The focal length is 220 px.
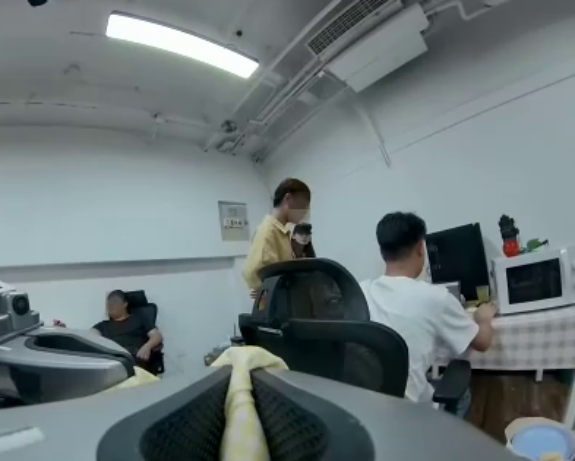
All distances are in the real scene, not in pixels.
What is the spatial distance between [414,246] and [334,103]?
2510 millimetres

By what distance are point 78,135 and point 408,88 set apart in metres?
3.72

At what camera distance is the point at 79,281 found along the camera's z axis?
1621mm

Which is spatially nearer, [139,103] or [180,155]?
[139,103]

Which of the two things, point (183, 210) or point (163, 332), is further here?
point (183, 210)

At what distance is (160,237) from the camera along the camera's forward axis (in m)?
2.31

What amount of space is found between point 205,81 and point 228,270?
2391mm

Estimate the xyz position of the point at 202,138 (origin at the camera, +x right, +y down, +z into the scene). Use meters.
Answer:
(-1.172, -1.365, 2.962)

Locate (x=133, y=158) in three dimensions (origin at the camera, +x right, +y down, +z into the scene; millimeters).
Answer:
(-1849, -954, 2297)

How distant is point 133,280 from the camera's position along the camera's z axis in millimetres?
2024

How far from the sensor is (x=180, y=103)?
2412 millimetres

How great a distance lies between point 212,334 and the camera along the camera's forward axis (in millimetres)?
2497

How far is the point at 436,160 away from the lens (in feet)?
6.42

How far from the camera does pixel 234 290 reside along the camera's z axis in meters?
2.87

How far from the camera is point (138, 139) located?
93.98 inches

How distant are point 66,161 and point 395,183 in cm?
359.9

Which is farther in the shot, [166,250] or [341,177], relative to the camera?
[341,177]

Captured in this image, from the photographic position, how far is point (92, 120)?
6.311 ft

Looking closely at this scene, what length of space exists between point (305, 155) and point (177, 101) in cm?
180.6

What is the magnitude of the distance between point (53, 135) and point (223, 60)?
85.43 inches

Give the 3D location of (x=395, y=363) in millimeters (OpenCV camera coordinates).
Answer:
(192, 216, 328)
